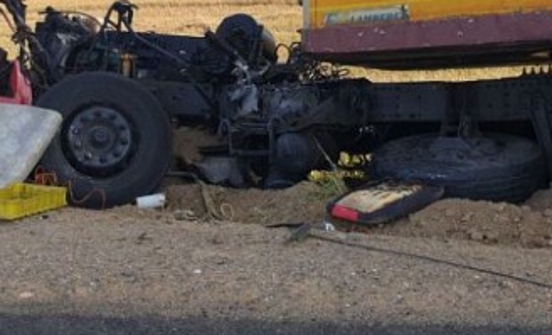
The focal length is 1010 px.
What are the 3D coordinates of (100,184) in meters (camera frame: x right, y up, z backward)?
(-1.23, -0.12, -7.02)

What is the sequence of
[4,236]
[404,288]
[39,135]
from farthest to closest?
[39,135]
[4,236]
[404,288]

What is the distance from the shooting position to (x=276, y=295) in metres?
4.69

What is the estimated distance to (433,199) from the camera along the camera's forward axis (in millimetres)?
6198

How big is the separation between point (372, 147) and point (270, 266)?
7.93ft

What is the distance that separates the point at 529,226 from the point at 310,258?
1360 mm

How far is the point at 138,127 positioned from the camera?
7040 mm

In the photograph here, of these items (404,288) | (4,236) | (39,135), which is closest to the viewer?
(404,288)

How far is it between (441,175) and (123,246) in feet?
6.77

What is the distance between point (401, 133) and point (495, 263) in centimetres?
212

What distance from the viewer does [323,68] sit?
7.40 metres

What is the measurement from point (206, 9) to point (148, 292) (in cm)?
1515

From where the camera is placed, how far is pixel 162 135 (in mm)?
7025

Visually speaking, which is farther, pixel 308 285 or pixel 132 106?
pixel 132 106

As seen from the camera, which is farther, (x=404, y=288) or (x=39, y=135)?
(x=39, y=135)

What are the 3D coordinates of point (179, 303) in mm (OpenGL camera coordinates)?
(-440, -618, -4602)

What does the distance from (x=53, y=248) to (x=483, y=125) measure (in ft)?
9.65

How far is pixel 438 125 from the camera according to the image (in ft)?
22.5

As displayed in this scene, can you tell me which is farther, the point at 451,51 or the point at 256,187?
the point at 256,187

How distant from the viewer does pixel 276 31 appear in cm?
1562

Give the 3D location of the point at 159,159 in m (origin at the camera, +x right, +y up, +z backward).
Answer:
(-0.82, 0.06, -7.03)

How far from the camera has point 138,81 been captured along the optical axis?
7256 millimetres

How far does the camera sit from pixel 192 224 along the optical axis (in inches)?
247
